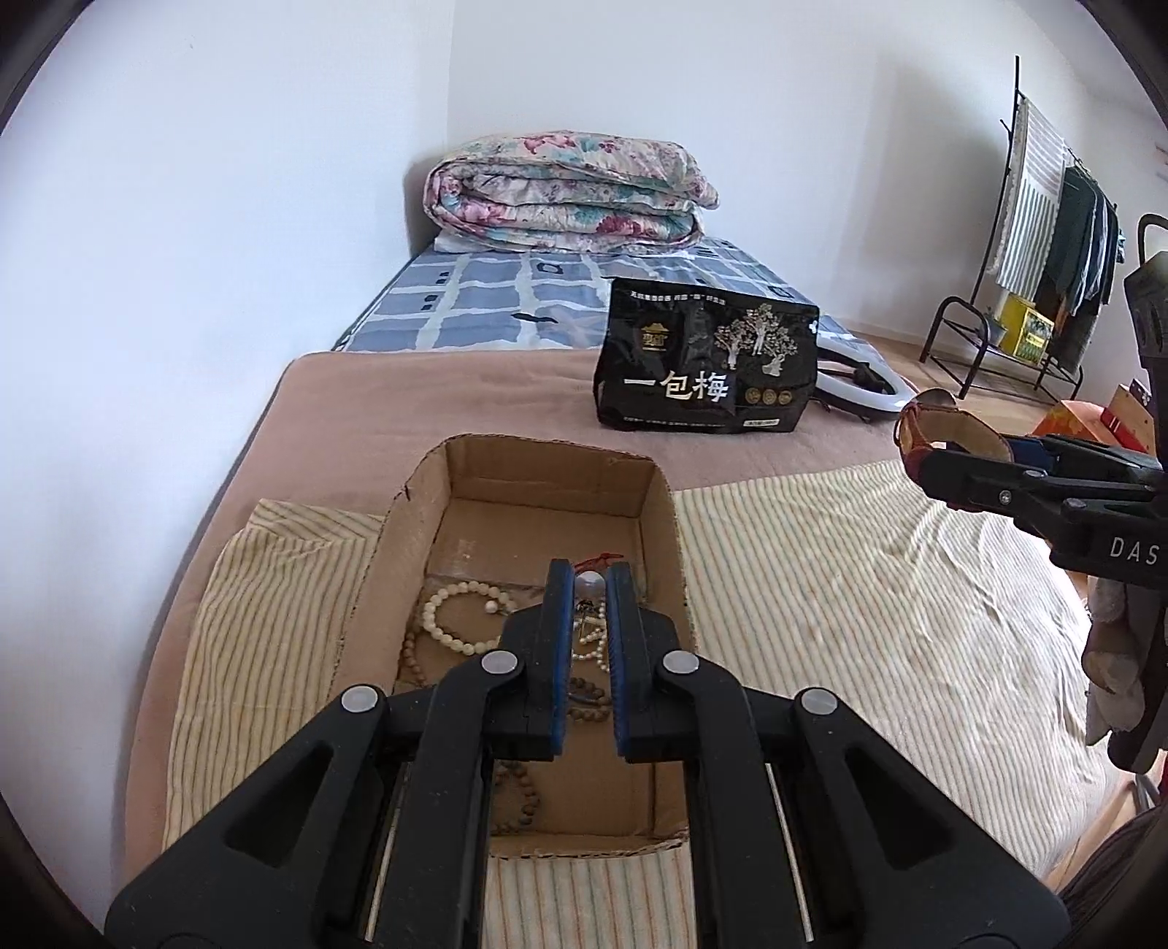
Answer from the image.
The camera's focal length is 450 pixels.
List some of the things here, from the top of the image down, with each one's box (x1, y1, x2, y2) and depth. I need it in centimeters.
- floral folded quilt: [423, 131, 718, 254]; 95.2 cm
- black snack bag: [593, 278, 819, 433]; 42.3 cm
- cardboard box: [333, 435, 693, 856]; 34.4 cm

